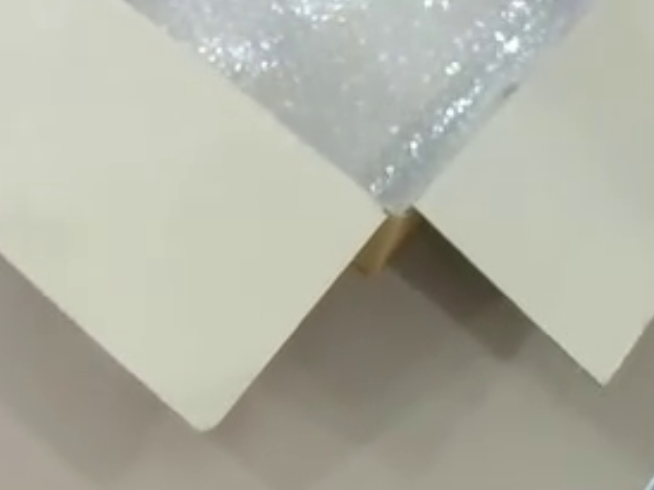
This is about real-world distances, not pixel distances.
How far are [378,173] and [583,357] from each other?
0.164 m

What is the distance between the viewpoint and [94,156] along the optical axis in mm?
396

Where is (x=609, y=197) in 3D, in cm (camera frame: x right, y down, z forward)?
(13.4, -2.5, 39.7)

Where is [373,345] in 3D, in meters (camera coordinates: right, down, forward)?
(0.025, 0.054, 0.466)

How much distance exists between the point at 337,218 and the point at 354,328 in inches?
4.07

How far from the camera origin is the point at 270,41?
50.8 centimetres

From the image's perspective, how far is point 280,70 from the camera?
0.503 meters

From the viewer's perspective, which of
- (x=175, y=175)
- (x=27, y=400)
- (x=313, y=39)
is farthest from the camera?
(x=313, y=39)

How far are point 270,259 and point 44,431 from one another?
0.540 ft

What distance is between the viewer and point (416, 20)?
1.700 ft

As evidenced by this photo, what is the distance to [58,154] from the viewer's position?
1.306 ft

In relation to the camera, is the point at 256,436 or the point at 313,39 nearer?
the point at 256,436

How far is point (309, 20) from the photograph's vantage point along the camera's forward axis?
1.687 feet

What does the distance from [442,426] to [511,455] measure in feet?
0.137

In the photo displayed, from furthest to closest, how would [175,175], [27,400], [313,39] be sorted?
1. [313,39]
2. [27,400]
3. [175,175]

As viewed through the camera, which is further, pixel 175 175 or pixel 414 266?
pixel 414 266

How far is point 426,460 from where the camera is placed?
448 millimetres

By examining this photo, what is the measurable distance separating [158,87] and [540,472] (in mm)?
283

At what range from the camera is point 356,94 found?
50.0 cm

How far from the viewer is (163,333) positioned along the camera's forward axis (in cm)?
38.4

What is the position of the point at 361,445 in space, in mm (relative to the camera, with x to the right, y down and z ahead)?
(18, 106, 449)

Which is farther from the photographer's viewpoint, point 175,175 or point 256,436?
point 256,436

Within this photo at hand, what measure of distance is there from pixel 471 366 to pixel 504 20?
0.216 meters
